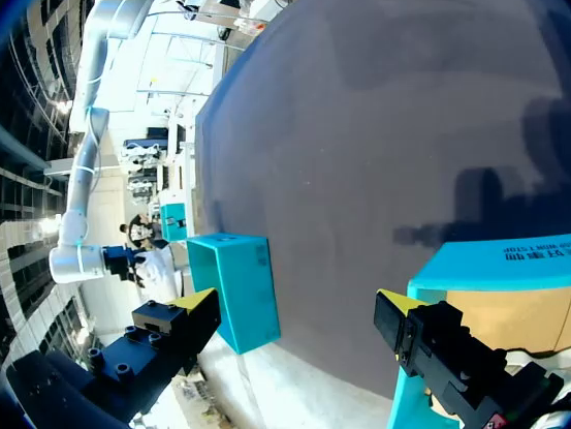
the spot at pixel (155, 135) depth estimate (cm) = 357
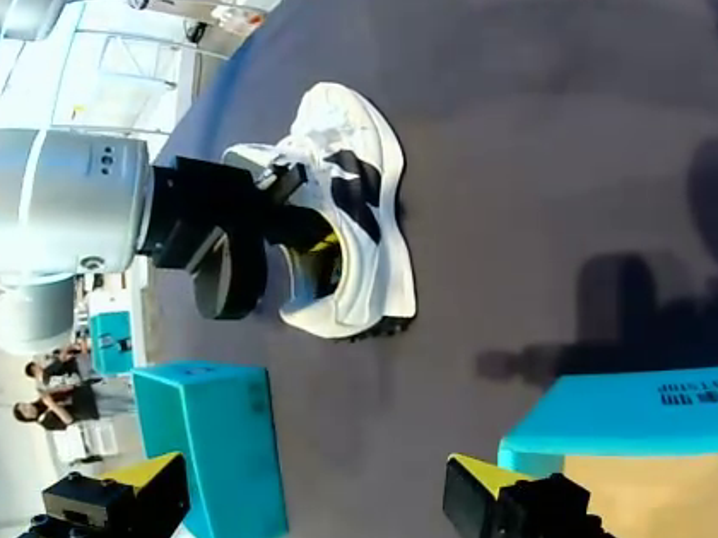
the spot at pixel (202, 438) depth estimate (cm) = 42
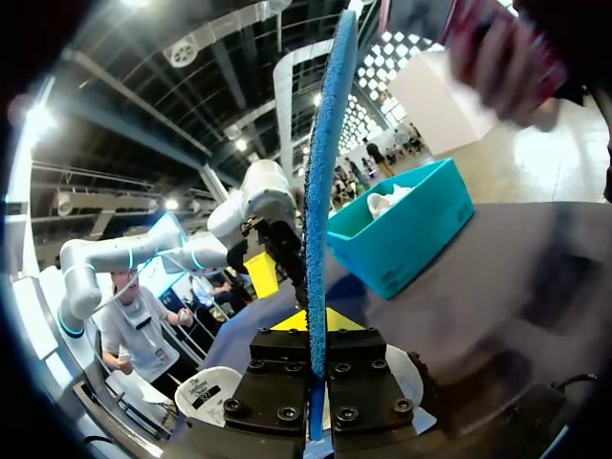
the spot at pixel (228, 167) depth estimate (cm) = 698
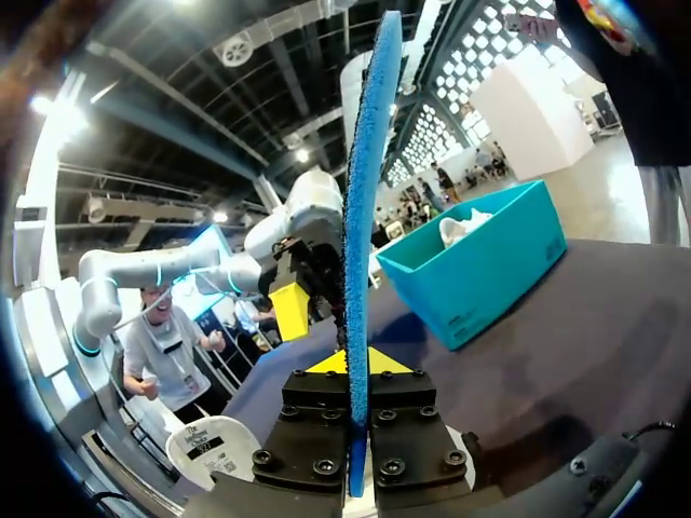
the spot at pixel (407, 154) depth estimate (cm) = 724
